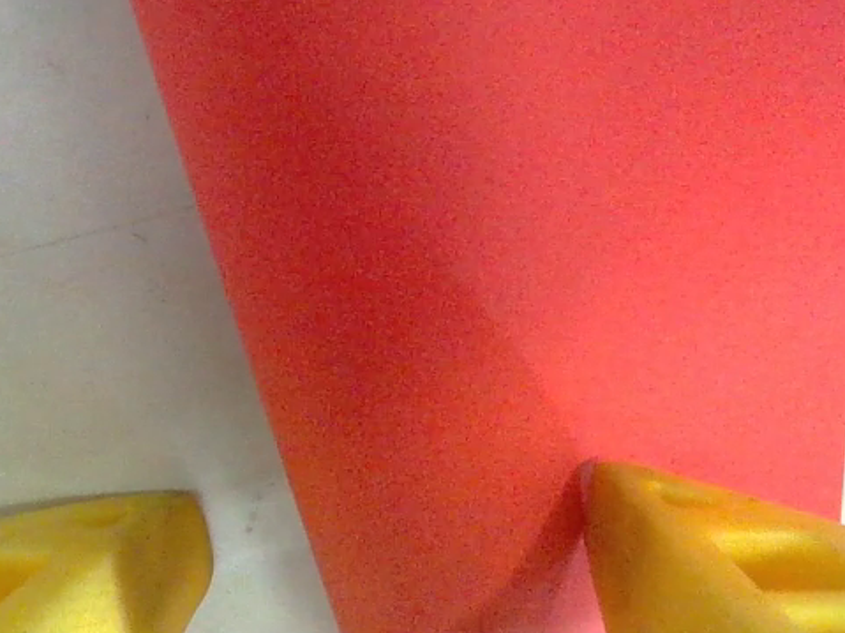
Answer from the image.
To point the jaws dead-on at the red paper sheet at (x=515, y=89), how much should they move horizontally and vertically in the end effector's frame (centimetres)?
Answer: 1.5 cm to the right, 5.3 cm up
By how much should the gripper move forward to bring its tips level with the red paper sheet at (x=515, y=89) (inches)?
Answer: 0.4 in
